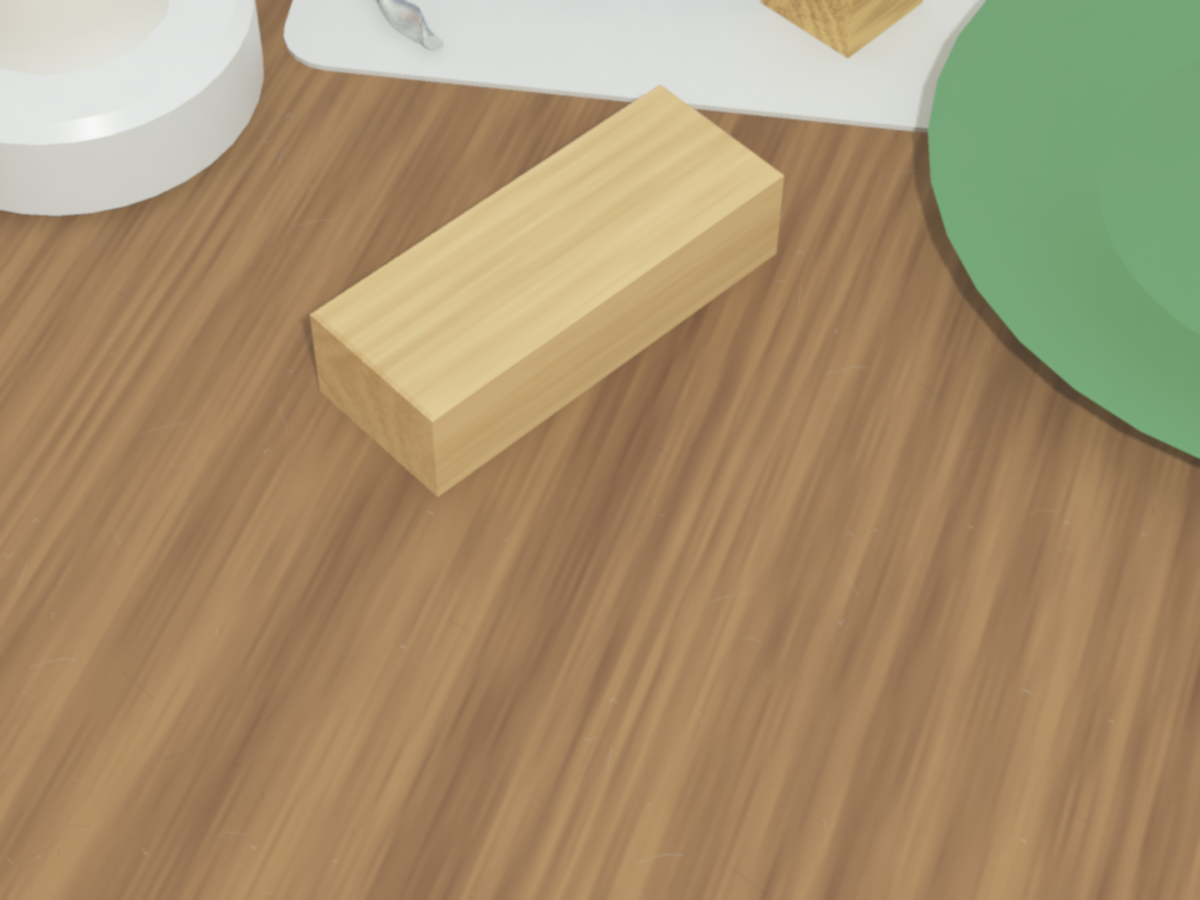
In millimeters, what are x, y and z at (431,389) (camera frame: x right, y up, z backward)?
(-41, 15, -582)

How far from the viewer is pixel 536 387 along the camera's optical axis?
1.977 ft

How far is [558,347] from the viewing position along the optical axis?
1.963ft

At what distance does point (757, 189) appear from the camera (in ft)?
2.047

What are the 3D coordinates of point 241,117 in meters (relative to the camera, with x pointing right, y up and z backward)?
(-0.100, 0.093, -0.671)

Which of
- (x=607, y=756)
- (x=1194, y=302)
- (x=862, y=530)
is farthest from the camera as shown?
(x=1194, y=302)

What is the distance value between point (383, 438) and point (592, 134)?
10.0 cm

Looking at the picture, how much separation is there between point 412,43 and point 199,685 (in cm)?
22.3

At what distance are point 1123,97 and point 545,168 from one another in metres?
0.174

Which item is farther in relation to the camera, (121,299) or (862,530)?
(121,299)

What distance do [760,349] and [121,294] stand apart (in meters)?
0.171

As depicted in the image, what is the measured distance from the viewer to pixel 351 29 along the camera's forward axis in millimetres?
704

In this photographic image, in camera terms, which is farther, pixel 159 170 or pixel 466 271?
pixel 159 170

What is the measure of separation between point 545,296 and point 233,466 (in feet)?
0.295

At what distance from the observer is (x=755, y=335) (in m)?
0.635

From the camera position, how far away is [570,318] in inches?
23.46

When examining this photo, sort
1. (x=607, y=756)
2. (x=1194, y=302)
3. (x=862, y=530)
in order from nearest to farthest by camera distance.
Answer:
(x=607, y=756)
(x=862, y=530)
(x=1194, y=302)

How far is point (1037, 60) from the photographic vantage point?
2.230 feet

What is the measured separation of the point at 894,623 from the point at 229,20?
0.810 feet

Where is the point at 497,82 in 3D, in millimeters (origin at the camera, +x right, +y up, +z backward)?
(-29, 106, -691)

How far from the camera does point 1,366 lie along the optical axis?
2.056 feet

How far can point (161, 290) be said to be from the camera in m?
0.643

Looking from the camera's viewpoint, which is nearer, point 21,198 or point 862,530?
point 862,530
